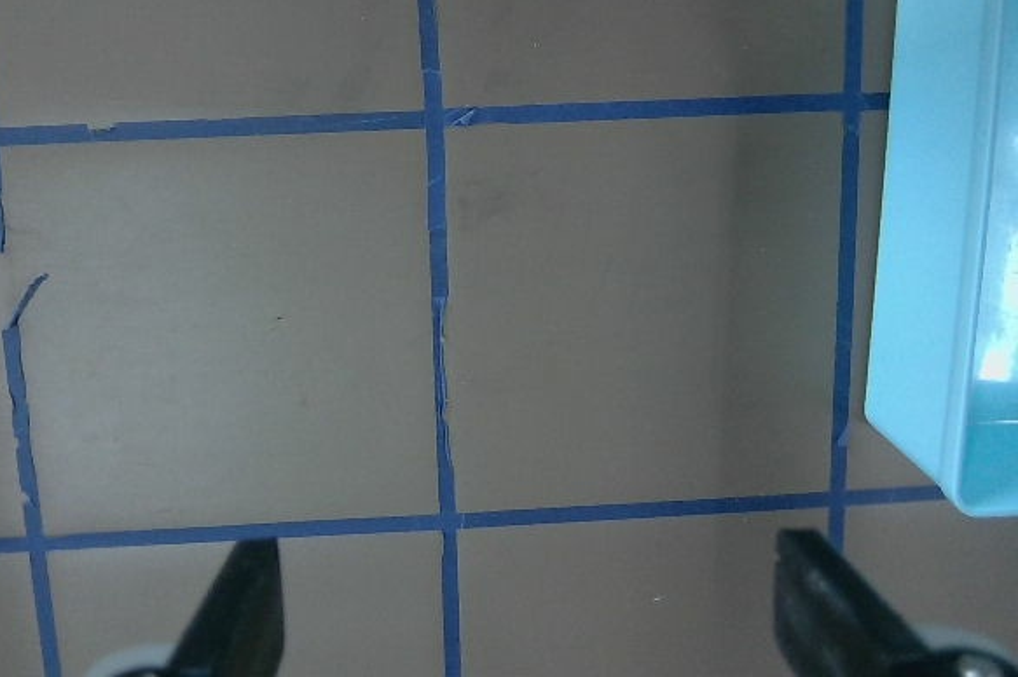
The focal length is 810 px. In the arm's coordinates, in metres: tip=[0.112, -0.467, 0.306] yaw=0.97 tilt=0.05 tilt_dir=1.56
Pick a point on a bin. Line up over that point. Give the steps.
Bin: at (922, 189)
Spot straight below the gripper: (464, 312)
Gap right in the picture ≈ 0.239 m
Gap up in the picture ≈ 0.064 m
Picture right, in the arm's axes = (cos(yaw), sin(yaw)) = (cos(0.97), sin(0.97)) = (0.565, 0.825)
Picture up, in the arm's axes = (-sin(yaw), cos(yaw)) = (-0.825, 0.565)
Move = gap right × picture right + gap up × picture up = 0.239 × (0.565, 0.825) + 0.064 × (-0.825, 0.565) = (0.082, 0.233) m
New position = tip + move = (0.112, -0.467) + (0.082, 0.233) = (0.194, -0.234) m
Length of the move = √(0.082² + 0.233²) = 0.247 m
Lined up to begin with (within 0.02 m)? 0.247 ≥ 0.02, so no
